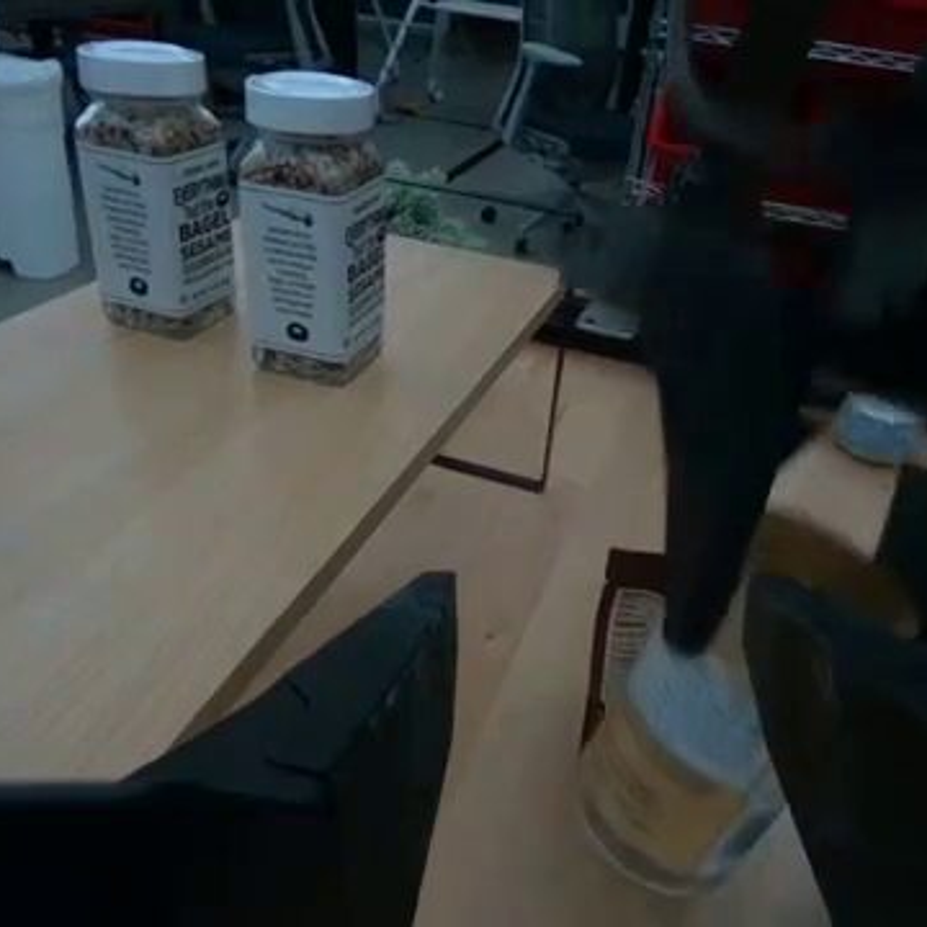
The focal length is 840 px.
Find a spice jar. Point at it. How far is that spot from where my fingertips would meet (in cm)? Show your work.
Where the fingertips would meet: at (605, 617), depth ≈ 11.0 cm
Spice jar: at (312, 168), depth ≈ 28.7 cm
Ahead = object depth − fingertip depth = 28.7 − 11.0 = 17.7 cm
Right of the fingertips ≈ -8.5 cm
Down from the fingertips ≈ -12.4 cm
Total distance = √(ahead² + right² + down²) = √(17.7² + (-8.5)² + (-12.4)²) = 23.2 cm
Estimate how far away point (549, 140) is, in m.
2.883
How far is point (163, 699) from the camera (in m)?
0.196
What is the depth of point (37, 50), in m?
3.279
